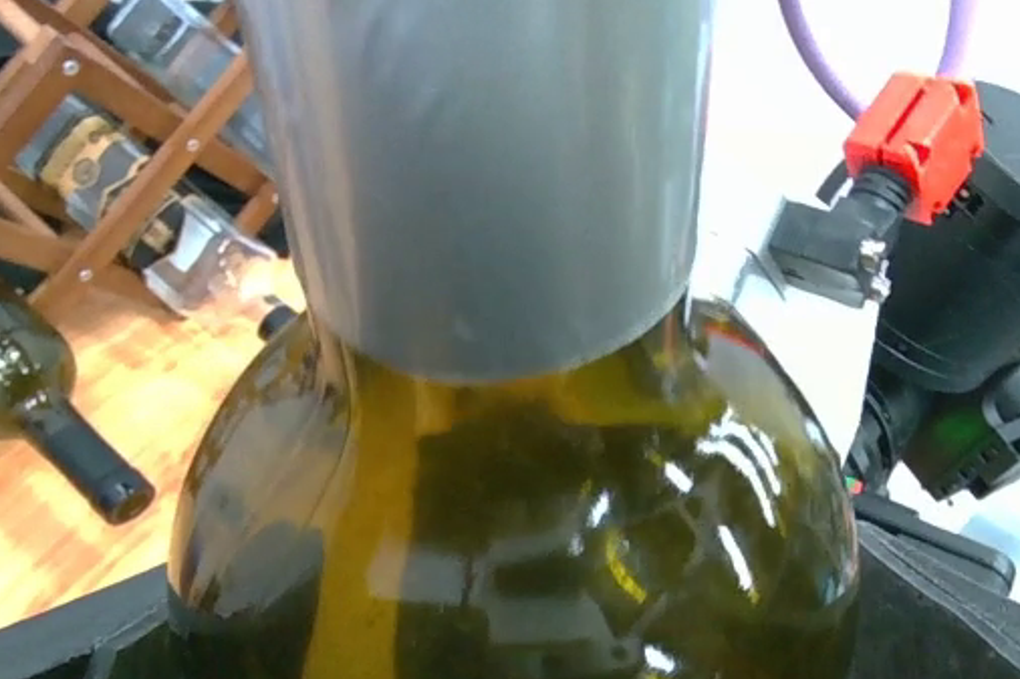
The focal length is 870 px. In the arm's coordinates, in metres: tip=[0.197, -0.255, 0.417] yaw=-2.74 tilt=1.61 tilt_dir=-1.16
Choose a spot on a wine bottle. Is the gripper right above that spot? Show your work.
Wine bottle: pixel (513, 561)
Spot straight below the gripper: below the image
Error right in the image ≈ -0.021 m
Error up in the image ≈ -0.042 m (measured in the arm's xy plane; from this camera angle, the point appears above the landing spot)
Image right, in the arm's axes = (cos(yaw), sin(yaw)) = (cos(-2.74), sin(-2.74)) = (-0.920, -0.391)
Image up, in the arm's axes = (-sin(yaw), cos(yaw)) = (0.391, -0.920)
Move = error right × image right + error up × image up = -0.021 × (-0.920, -0.391) + (-0.042) × (0.391, -0.920) = (0.003, 0.047) m
Goal = tip + move = (0.197, -0.255) + (0.003, 0.047) = (0.200, -0.208) m
Distance to move = √(0.003² + 0.047²) = 0.047 m
Lined up (within 0.02 m)? 0.047 ≥ 0.02, so no
